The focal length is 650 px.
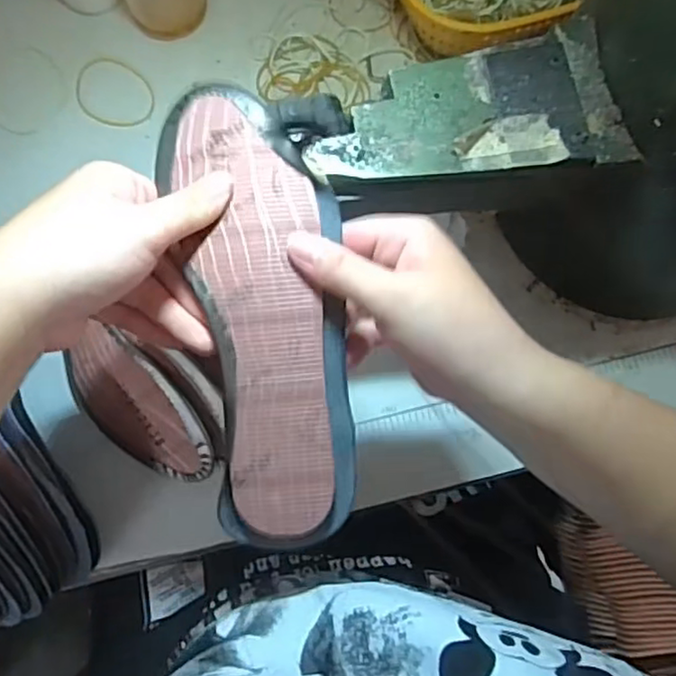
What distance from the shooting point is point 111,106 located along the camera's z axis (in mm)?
550

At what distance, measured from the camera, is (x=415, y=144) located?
34.9cm

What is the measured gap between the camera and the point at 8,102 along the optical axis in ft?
1.78

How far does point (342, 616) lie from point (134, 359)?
22.8 cm

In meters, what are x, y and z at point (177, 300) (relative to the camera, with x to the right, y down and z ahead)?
(-0.082, -0.019, 0.335)

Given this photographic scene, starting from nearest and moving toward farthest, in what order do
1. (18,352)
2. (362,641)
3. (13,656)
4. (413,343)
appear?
1. (18,352)
2. (413,343)
3. (362,641)
4. (13,656)

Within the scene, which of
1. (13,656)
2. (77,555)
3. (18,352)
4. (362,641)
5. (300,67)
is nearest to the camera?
(18,352)

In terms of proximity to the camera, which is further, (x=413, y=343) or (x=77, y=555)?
(x=77, y=555)

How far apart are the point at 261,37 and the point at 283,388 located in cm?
36.4

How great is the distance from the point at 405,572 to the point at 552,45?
14.44 inches

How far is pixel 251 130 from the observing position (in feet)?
1.12

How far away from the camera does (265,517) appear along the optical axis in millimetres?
344

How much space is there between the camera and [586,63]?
0.36 m

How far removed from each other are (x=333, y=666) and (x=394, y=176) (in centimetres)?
25.1

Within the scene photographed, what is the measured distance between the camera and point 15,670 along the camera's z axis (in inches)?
47.11

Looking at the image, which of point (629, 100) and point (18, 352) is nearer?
point (18, 352)

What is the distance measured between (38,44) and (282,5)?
0.689 ft

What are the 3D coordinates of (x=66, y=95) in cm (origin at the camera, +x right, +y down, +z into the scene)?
(-22.8, -20.4, 55.0)

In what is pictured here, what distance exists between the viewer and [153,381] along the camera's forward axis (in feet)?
1.52

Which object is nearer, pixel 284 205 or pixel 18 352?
pixel 18 352

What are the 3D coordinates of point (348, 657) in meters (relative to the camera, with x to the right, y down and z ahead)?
(0.005, 0.159, 0.326)

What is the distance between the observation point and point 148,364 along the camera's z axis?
0.46 metres
